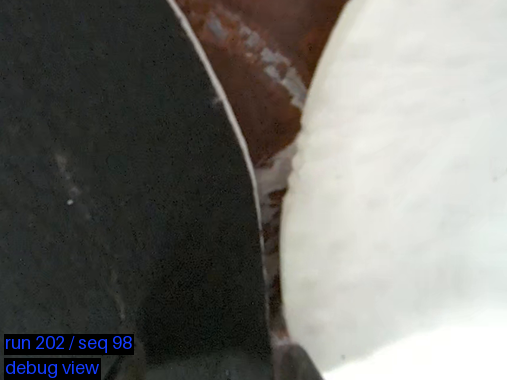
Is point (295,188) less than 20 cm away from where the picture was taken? yes
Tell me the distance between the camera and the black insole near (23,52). ~7.1 cm
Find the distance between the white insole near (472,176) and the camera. ~9.1 cm
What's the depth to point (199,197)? ~8.7 cm
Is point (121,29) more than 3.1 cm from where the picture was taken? yes
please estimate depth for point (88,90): ~7.6 cm
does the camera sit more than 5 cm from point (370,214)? yes
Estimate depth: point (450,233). ~9.5 cm
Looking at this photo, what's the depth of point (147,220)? ~8.8 cm
